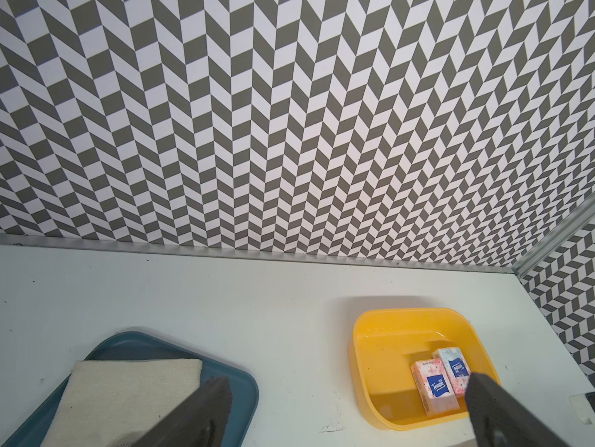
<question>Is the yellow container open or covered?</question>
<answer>The yellow container is open at the top.</answer>
<question>Is the box near column 413, row 312 less than 800 mm away from where the picture was taken?</question>
<answer>yes</answer>
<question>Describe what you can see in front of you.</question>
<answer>A white work surface holds a dark blue tray with a beige cloth-like item on the left and a yellow bin with two small packs on the right. Behind them is a wall covered in a grey and white geometric pattern. Dark, blurry gripper fingers show at the bottom edge.</answer>
<question>Nearer to camera: the spot at column 280, row 83, or the spot at column 476, row 188?</question>
<answer>spot at column 280, row 83</answer>
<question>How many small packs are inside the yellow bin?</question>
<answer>Two packs.</answer>
